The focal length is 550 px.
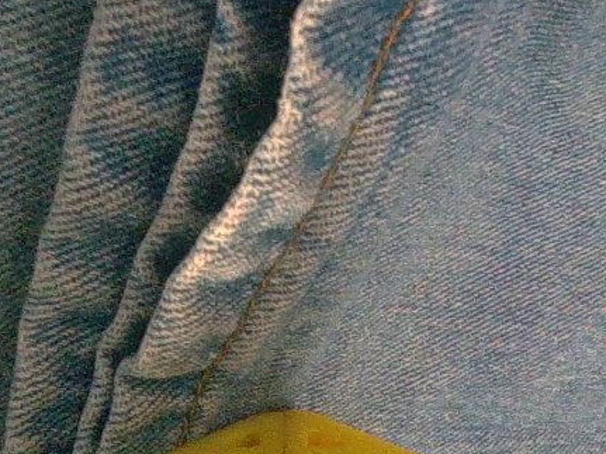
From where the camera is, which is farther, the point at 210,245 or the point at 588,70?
the point at 588,70

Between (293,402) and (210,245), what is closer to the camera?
(210,245)

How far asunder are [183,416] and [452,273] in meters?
0.051

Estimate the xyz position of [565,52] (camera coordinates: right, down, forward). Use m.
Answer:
(0.041, -0.027, 0.089)

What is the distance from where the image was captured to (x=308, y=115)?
0.214 ft

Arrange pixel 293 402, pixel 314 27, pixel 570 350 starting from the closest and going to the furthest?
pixel 314 27, pixel 293 402, pixel 570 350

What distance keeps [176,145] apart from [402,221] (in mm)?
37

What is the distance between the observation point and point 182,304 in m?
0.067

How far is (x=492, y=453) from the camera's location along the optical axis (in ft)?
0.373

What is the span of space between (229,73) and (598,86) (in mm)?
65

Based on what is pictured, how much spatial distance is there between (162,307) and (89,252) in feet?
0.040

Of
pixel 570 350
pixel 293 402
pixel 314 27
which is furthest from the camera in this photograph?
pixel 570 350

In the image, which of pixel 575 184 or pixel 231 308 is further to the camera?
pixel 575 184

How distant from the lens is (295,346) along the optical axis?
0.281 ft

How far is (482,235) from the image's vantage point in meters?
0.096

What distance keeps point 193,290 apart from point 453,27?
0.156 ft

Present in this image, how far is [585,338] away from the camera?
0.115m

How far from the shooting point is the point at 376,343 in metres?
0.094

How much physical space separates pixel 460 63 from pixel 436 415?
0.063 m

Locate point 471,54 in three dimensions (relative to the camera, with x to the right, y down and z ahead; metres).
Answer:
(0.024, -0.024, 0.080)

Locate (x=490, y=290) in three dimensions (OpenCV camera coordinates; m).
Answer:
(0.033, 0.011, 0.100)

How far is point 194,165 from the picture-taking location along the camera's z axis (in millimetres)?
68

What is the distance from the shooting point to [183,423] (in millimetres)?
76
